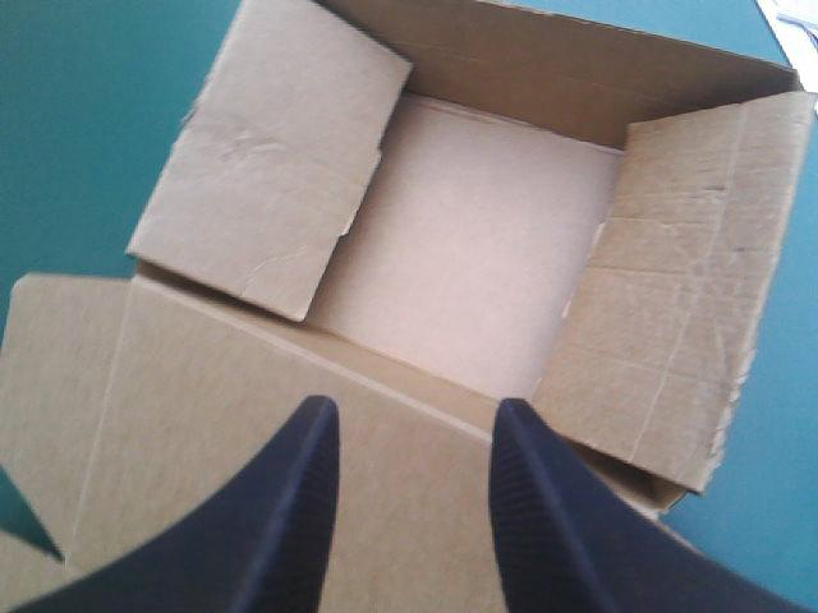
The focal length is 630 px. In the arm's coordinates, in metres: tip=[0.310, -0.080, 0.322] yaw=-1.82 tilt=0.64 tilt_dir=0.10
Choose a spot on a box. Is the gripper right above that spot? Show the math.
Box: pixel (560, 243)
Spot straight below the gripper: (516, 436)
Gap right in the image ~ 0.028 m
Gap up in the image ~ 0.111 m
Image right, in the arm's axes = (cos(yaw), sin(yaw)) = (cos(-1.82), sin(-1.82)) = (-0.247, -0.969)
Image up, in the arm's axes = (-sin(yaw), cos(yaw)) = (0.969, -0.247)
Move = gap right * image right + gap up * image up = 0.028 * (-0.247, -0.969) + 0.111 * (0.969, -0.247) = (0.101, -0.055) m
New position = tip + move = (0.310, -0.080) + (0.101, -0.055) = (0.411, -0.135) m
Distance to move = sqrt(0.101**2 + (-0.055)**2) = 0.115 m
Lined up (within 0.02 m)? 0.115 >= 0.02, so no
